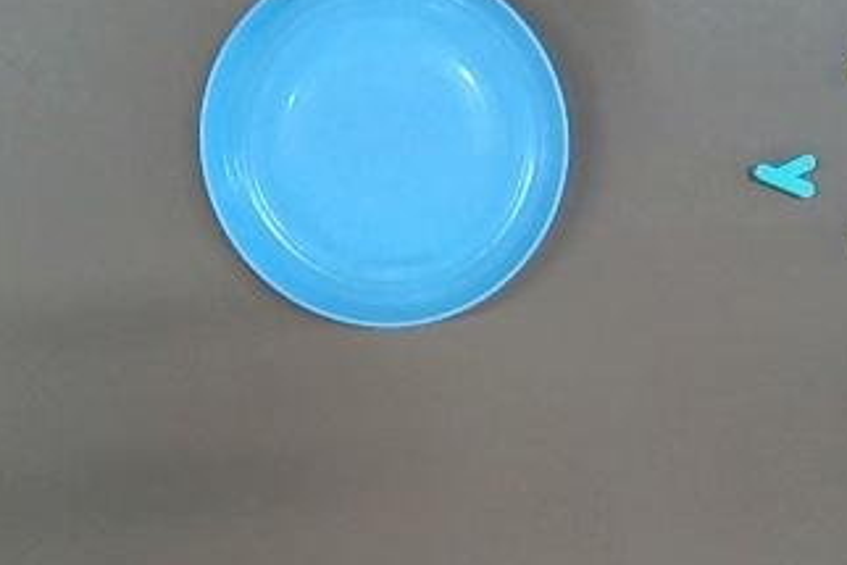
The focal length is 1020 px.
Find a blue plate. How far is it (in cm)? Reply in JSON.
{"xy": [385, 132], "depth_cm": 56.2}
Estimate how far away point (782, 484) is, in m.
0.611
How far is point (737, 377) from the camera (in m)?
0.596
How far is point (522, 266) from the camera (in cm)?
56.2
